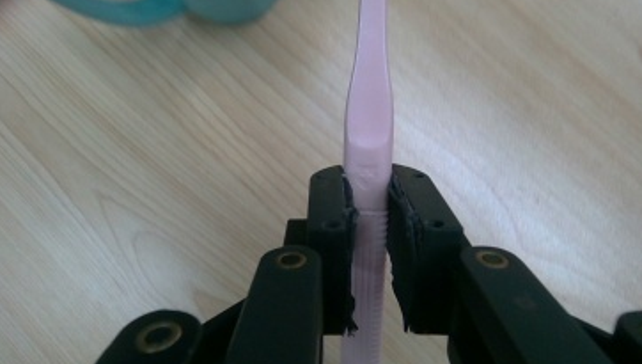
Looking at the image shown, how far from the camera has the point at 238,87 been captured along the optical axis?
20.0cm

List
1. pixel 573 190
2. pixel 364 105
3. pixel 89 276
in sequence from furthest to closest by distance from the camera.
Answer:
pixel 89 276, pixel 573 190, pixel 364 105

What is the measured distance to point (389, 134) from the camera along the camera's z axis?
9.2 cm

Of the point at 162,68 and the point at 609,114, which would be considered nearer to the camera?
the point at 609,114

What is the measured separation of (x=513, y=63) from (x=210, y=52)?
15.4cm

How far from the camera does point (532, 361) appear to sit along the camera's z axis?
4.8 cm

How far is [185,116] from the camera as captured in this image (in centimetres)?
20.2

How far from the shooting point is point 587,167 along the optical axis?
17.7cm

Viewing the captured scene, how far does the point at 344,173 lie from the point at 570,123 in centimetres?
14.4

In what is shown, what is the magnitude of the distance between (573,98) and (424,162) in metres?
0.078

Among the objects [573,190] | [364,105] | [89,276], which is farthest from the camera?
[89,276]

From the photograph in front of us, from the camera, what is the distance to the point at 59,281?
20.2 cm

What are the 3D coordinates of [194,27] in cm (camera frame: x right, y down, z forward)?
(-6.8, -8.3, 20.6)

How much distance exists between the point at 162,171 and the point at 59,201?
5.8 centimetres

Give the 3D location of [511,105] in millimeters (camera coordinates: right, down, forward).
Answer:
(93, -37, 183)

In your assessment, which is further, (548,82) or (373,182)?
(548,82)

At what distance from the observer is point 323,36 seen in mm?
197

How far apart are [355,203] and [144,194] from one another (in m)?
0.146

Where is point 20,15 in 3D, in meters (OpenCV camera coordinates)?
(-0.169, -0.094, 0.219)

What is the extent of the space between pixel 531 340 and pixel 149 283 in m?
0.187

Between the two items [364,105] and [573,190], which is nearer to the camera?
[364,105]

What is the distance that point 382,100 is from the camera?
0.091m

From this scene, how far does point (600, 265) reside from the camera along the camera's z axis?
17.3cm
